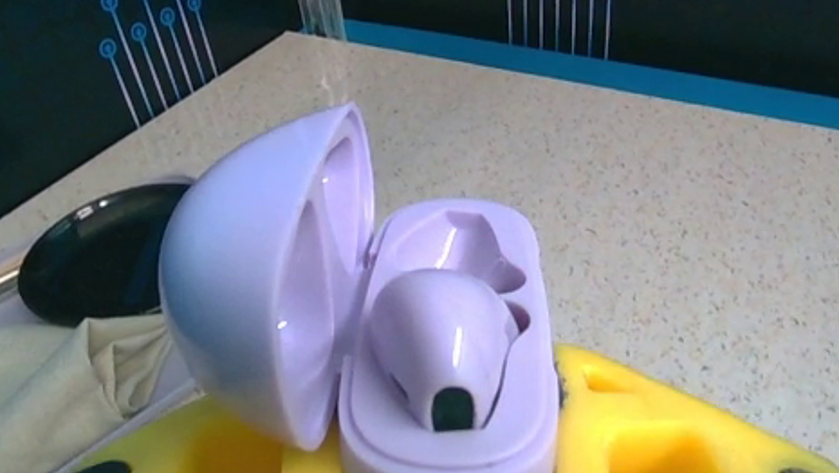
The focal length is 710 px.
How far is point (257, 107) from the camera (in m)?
0.707
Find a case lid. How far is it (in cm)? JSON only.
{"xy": [267, 241], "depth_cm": 6.0}
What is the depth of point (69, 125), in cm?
63.1
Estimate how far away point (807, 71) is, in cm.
64.6
